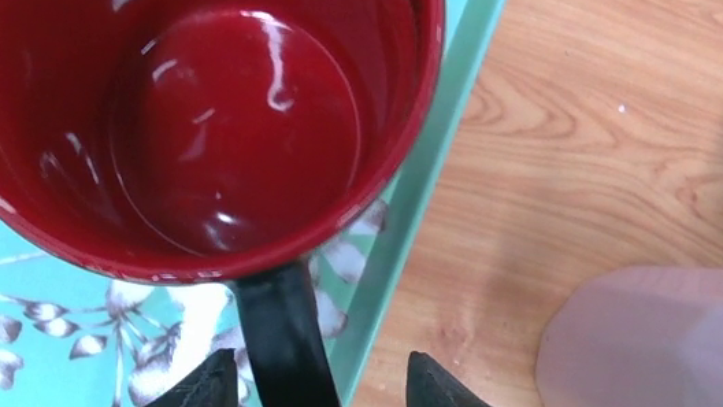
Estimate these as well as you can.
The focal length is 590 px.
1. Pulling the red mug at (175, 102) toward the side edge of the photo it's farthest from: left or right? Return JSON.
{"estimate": "right"}
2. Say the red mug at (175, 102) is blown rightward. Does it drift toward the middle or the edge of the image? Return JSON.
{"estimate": "the middle"}
